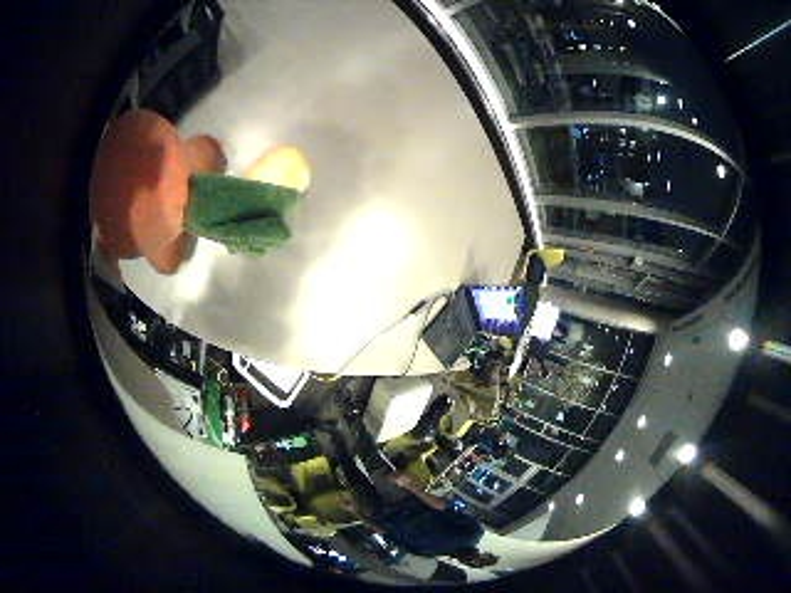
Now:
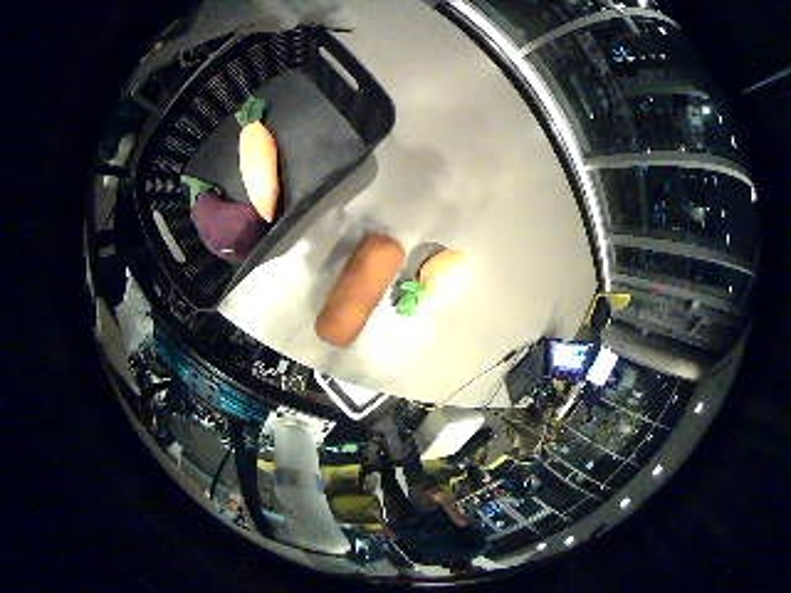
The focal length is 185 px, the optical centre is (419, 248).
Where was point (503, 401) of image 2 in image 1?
[429, 363]
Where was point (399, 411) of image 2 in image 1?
[340, 392]
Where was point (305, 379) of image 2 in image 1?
[224, 367]
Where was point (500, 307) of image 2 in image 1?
[386, 240]
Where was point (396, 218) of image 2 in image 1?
[230, 123]
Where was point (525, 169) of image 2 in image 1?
[408, 81]
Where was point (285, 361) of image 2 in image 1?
[186, 342]
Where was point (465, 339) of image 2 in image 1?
[341, 281]
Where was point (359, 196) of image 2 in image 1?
[201, 108]
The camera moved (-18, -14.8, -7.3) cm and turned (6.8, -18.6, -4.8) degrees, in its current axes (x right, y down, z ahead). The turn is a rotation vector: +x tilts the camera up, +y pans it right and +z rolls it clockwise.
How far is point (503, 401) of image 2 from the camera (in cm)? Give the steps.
In image 1: (429, 363)
Lens distortion: too large to triangulate
Depth by eye: about 65.2 cm
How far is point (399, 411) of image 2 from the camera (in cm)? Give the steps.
In image 1: (340, 392)
Lens distortion: too large to triangulate
Depth by eye: about 121.7 cm
